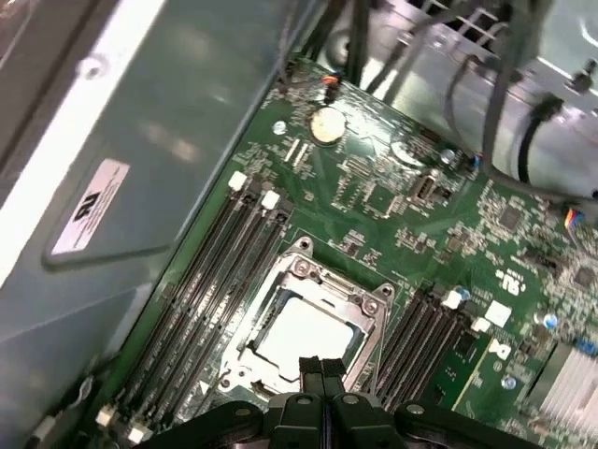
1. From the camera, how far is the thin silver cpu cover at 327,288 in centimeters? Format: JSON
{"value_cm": 21.2}
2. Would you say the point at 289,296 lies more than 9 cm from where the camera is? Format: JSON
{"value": true}
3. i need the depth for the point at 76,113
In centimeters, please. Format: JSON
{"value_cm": 6.8}
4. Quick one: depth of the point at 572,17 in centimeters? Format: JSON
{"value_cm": 13.7}
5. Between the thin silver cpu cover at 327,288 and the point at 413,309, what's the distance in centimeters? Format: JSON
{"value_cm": 5.2}
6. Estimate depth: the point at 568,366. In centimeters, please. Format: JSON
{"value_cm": 21.4}
